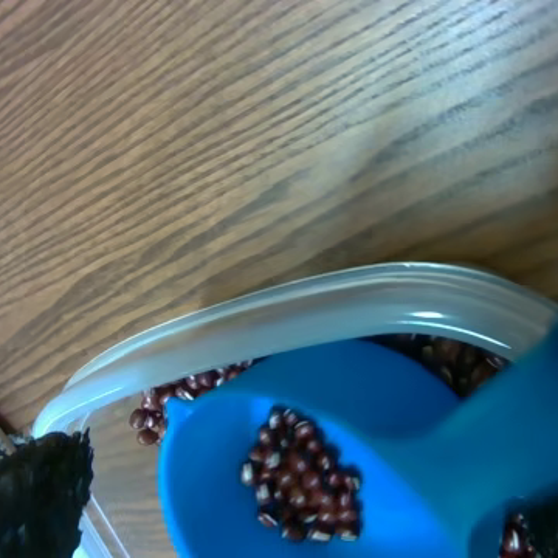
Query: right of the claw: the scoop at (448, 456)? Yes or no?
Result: yes
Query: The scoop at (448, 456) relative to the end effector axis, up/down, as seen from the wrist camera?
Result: 0.4 inches up
